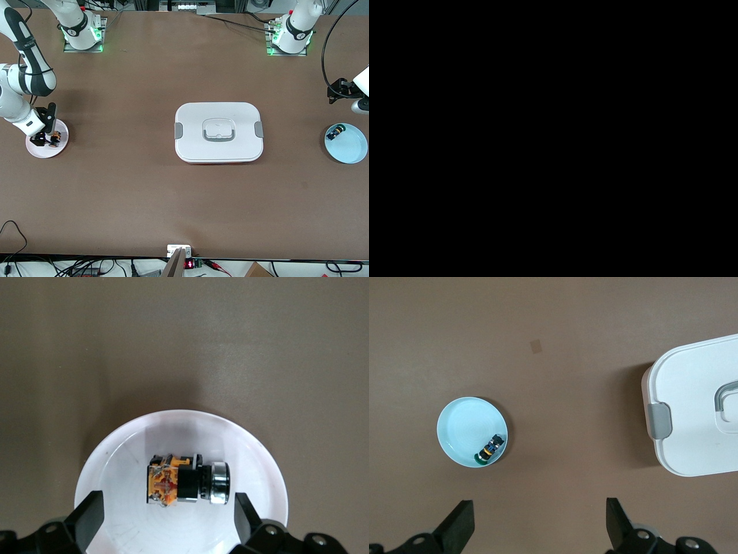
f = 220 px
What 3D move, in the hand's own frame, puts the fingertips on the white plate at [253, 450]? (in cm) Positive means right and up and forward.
[6.8, 2.8, 2.7]

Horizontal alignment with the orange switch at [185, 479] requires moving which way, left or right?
right

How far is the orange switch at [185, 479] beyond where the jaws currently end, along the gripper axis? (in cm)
1.1

